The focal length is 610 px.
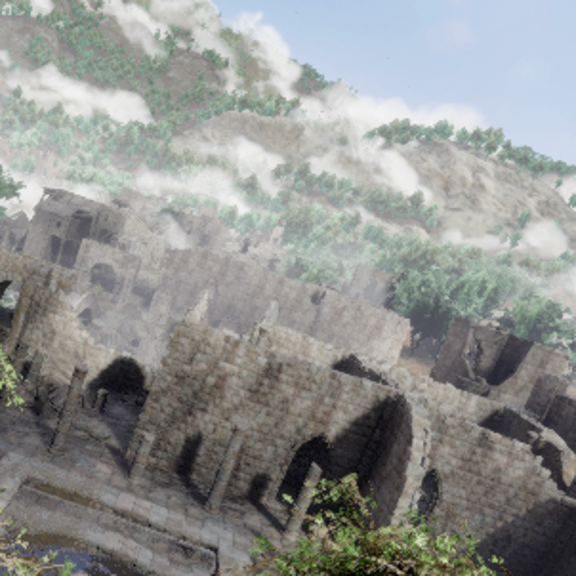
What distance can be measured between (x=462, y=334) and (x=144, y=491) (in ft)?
107

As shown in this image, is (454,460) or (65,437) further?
(454,460)

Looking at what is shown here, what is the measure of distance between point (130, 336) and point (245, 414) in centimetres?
4280

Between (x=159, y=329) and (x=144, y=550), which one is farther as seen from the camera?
(x=159, y=329)

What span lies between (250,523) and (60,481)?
27.6ft

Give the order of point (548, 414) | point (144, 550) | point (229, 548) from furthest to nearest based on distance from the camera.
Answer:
point (548, 414), point (229, 548), point (144, 550)

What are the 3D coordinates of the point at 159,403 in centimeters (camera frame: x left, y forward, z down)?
(579, 2651, 518)

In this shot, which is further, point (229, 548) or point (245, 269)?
point (245, 269)

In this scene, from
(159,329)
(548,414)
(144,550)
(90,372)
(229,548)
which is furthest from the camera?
(159,329)

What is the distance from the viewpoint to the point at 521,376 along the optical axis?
47.1 meters

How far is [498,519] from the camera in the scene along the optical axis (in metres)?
28.8

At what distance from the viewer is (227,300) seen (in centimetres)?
7620

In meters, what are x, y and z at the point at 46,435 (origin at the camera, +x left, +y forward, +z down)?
(10.68, 25.29, 6.52)

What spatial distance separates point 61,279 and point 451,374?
30746 millimetres

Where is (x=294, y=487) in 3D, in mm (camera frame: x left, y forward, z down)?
(-303, 30530, 10139)

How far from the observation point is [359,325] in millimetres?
76081

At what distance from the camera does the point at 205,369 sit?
26918 millimetres

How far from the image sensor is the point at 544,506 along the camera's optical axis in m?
28.9

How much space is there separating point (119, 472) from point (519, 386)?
108 ft

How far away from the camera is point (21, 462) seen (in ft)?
69.7

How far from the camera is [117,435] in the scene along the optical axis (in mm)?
28362

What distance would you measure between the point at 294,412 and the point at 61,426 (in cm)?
1032

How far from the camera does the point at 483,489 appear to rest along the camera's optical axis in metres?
28.6
